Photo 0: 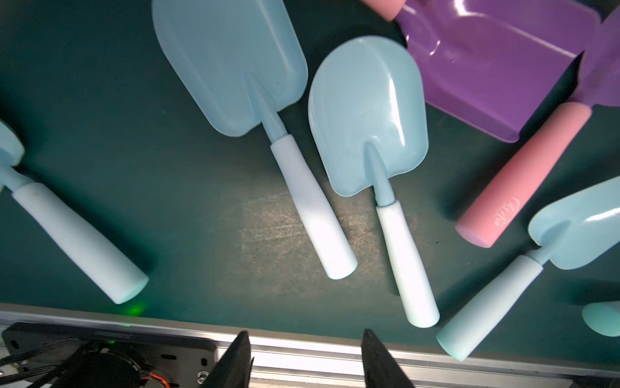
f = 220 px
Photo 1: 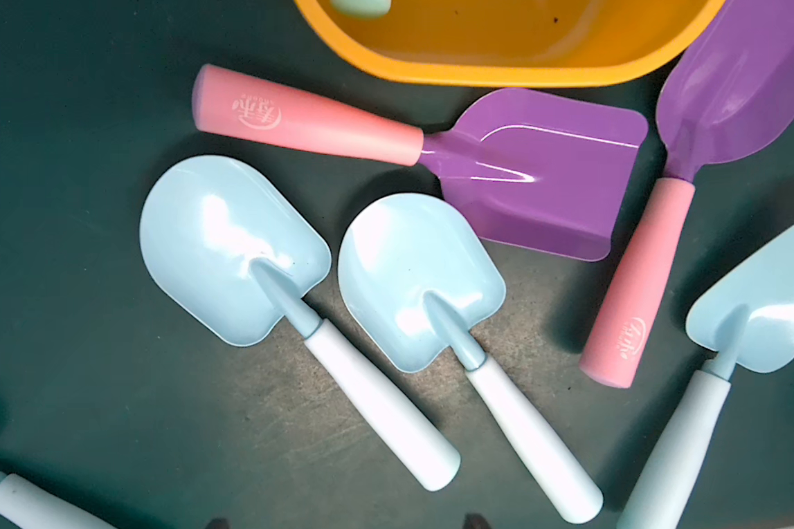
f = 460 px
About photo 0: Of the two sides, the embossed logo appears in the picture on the right.
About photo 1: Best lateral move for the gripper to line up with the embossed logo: left.
